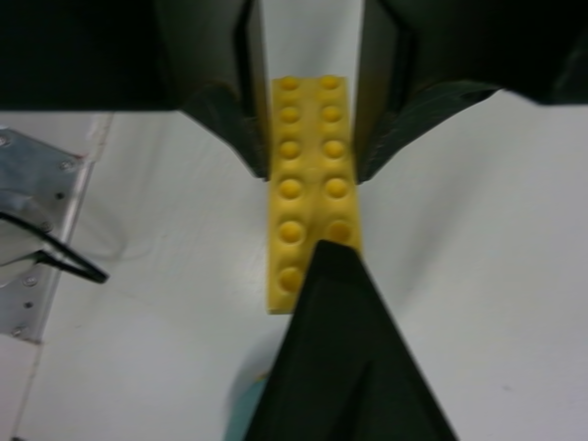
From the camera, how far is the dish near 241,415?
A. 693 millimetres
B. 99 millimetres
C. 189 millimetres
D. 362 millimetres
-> D
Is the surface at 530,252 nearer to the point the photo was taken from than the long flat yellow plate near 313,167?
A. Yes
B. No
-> B
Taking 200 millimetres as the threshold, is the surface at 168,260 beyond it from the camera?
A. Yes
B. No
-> A
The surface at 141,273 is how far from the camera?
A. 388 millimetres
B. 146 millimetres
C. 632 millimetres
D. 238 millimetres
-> A
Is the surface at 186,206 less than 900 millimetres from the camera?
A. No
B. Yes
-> B
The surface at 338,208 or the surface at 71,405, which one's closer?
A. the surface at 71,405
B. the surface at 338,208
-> B
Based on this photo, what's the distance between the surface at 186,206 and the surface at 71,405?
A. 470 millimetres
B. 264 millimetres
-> B
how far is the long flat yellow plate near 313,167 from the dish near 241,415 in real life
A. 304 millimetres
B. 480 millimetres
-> A
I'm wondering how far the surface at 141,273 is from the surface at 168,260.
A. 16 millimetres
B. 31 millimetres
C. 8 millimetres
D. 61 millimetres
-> B
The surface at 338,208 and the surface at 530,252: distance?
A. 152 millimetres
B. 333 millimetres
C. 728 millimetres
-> B
